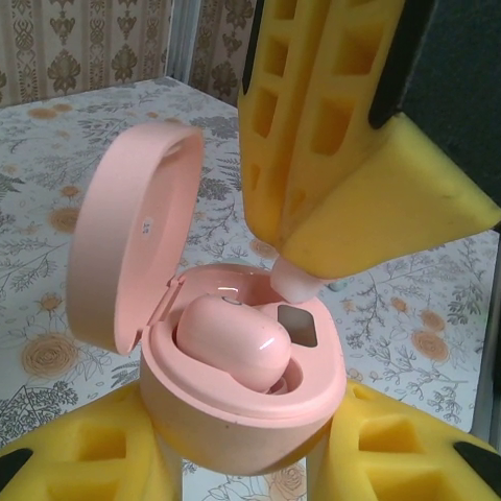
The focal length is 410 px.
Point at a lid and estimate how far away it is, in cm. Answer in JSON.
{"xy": [134, 219], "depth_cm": 5.4}
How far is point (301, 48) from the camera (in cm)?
7.8
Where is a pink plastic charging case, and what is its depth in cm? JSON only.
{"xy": [280, 433], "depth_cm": 6.2}
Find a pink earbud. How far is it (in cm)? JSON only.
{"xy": [227, 334], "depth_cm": 6.8}
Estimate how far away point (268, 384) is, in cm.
6.8
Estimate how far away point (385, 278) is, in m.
0.488
